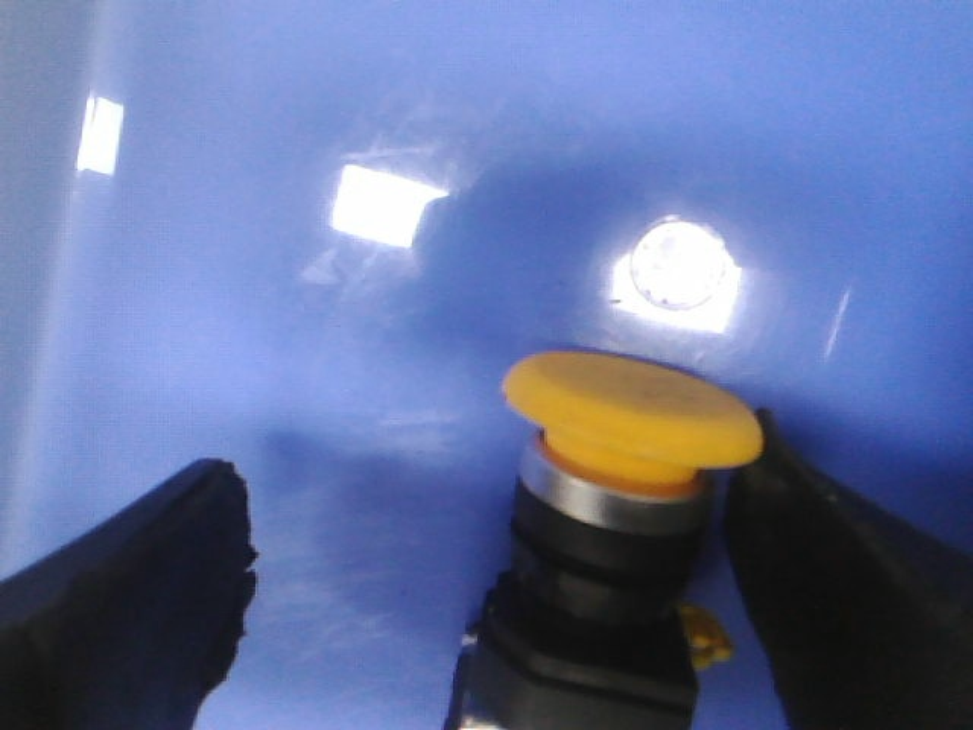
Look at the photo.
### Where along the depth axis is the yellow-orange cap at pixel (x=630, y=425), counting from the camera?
About 3.9 inches

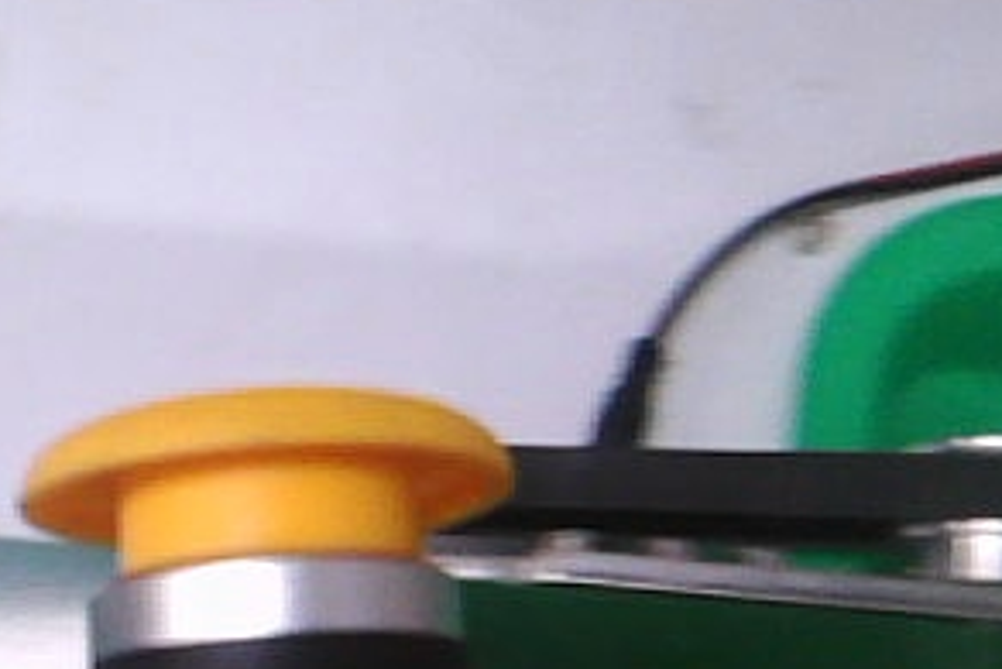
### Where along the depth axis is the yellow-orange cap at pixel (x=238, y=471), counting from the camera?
About 4.5 inches

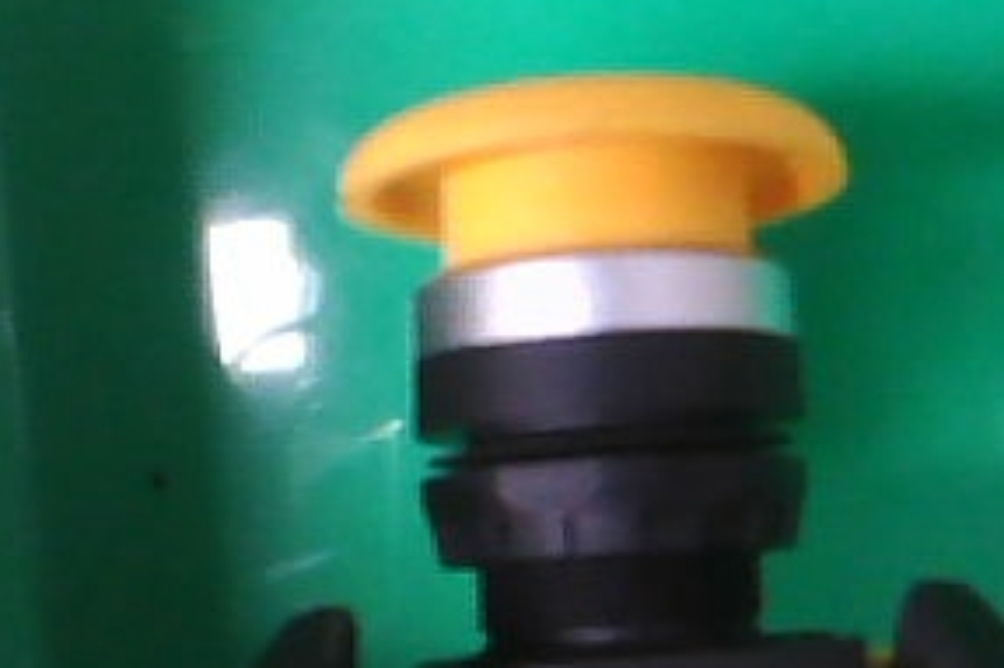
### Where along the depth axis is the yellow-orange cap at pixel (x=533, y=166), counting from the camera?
About 4.5 inches

